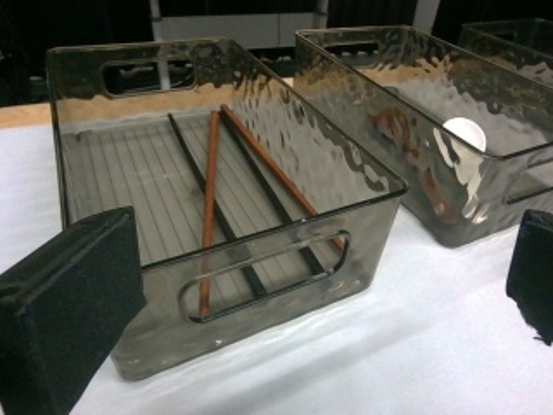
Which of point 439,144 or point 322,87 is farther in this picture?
point 322,87

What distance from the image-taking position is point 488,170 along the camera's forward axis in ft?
0.720

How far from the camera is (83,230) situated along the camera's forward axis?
0.076m

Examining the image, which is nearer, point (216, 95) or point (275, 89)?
point (275, 89)

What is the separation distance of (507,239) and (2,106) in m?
1.514

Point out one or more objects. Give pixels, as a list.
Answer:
- white spoon (465,132)

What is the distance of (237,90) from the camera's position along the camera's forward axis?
365mm

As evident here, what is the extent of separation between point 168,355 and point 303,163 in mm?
160

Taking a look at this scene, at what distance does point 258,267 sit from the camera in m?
0.238

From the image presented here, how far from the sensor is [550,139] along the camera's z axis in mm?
320

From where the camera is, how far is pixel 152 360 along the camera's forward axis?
0.176m

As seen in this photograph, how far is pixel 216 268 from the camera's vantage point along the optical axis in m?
0.155

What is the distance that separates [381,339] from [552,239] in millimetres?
152

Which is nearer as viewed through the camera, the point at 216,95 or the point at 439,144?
the point at 439,144

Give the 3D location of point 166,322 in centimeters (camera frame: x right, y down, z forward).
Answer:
(-4.7, 5.0, 16.4)

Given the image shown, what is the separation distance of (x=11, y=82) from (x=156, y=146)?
4.884ft

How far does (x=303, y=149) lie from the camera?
275 millimetres

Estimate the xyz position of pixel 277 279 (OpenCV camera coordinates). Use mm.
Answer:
(1, 44, 233)
